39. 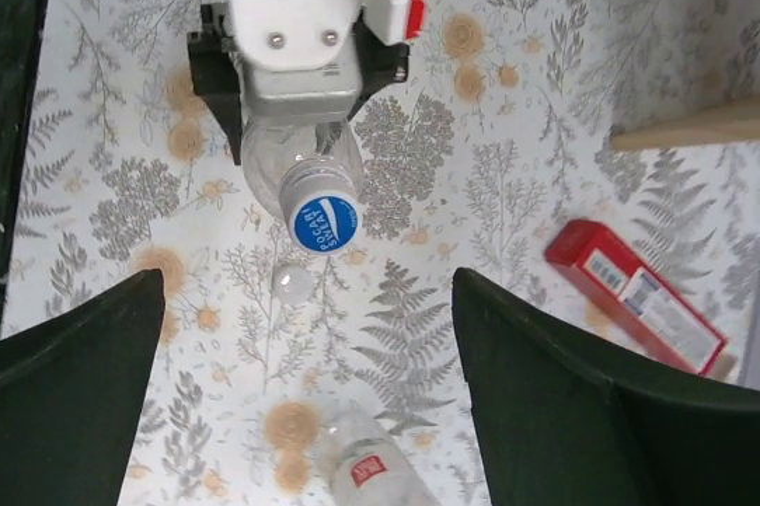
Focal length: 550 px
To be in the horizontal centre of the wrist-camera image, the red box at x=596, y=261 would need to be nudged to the left.
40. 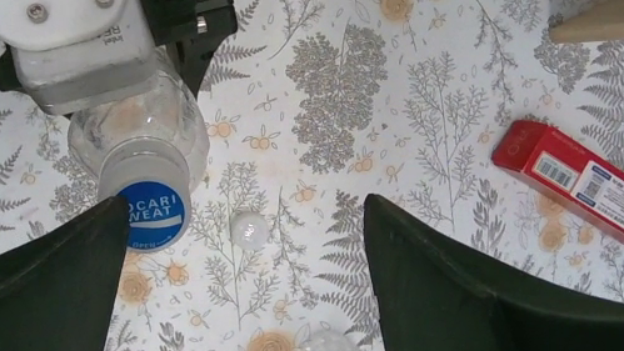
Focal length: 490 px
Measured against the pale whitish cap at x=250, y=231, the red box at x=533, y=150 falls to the right in the image.
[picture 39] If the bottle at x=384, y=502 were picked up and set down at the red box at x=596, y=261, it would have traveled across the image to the right.
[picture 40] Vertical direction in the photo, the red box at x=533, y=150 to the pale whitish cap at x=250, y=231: down.
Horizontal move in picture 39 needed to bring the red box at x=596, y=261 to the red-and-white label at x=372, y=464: left.
